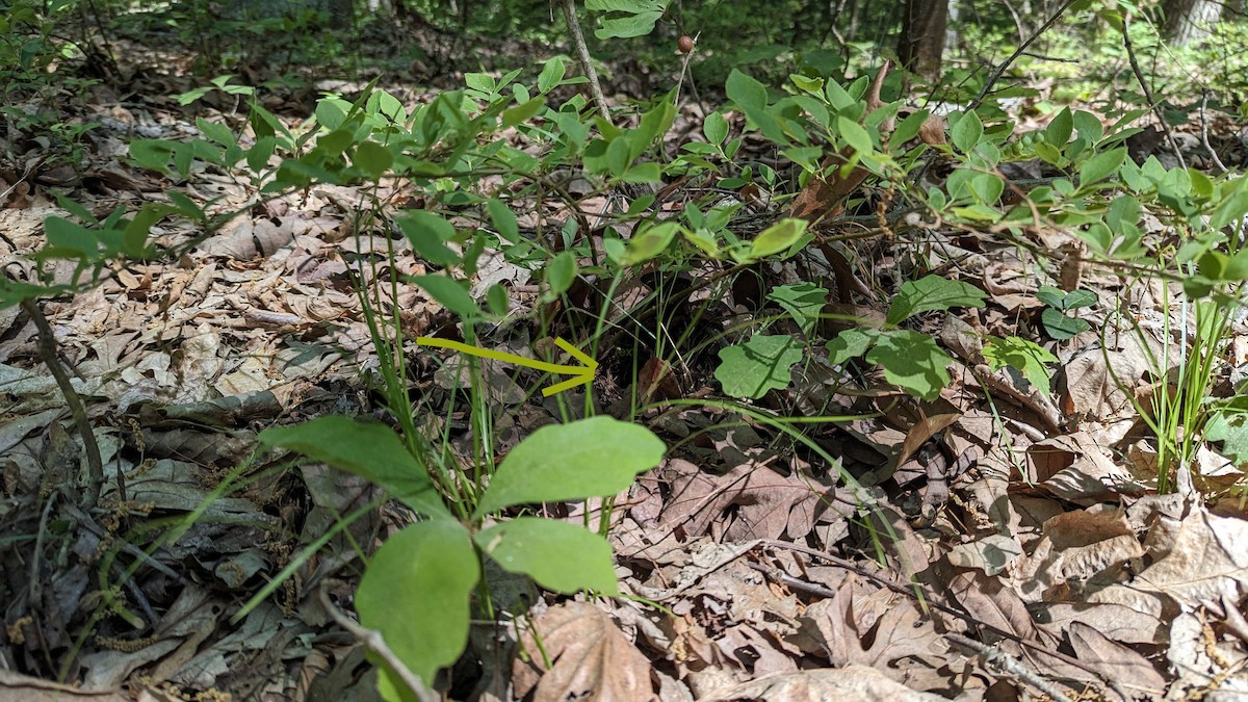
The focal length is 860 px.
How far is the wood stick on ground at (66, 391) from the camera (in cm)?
45.0
